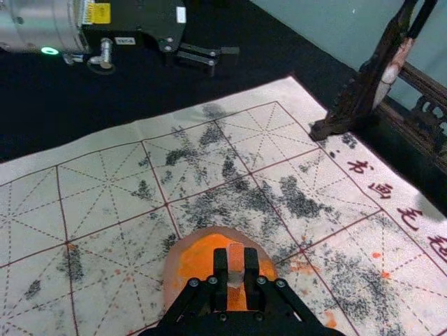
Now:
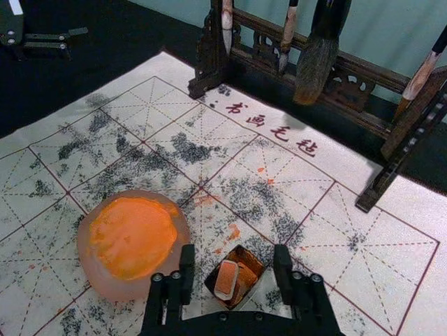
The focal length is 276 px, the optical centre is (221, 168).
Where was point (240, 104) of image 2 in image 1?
[365, 163]
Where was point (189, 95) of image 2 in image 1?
[309, 135]
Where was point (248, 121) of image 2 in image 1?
[370, 187]
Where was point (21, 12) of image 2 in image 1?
[184, 21]
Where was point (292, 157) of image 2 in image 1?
[419, 253]
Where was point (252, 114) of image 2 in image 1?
[377, 180]
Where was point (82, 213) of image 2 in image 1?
[174, 231]
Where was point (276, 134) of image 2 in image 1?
[404, 216]
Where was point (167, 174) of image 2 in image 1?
[269, 221]
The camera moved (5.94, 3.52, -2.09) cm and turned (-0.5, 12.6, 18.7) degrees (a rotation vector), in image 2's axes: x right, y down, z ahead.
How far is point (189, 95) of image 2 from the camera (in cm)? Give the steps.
Match in image 1: (309, 135)
Lens distortion: small
Without the rotation = (309, 135) rotated by (0.5, -12.6, -18.7) degrees = (232, 118)
Shift in x = 232 − 189 = 43 px
Pixels from centre = 232 − 221 = 11 px
Depth = (focal length × move right − pixels from centre × move ahead) / shift = (276 × 5.94 − 11 × (-2.09)) / 43 = (1639.44 − (-22.99)) / 43 = 1662.43 / 43 = 38.7 cm
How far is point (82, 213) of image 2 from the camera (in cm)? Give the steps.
Match in image 1: (174, 231)
Lens distortion: small
Without the rotation = (174, 231) rotated by (0.5, -12.6, -18.7) degrees = (134, 254)
Shift in x = 134 − 82 = 52 px
Pixels from centre = 134 − 221 = -87 px
Depth = (focal length × move right − pixels from centre × move ahead) / shift = (276 × 5.94 − (-87) × (-2.09)) / 52 = (1639.44 − 181.83) / 52 = 1457.61 / 52 = 28.0 cm
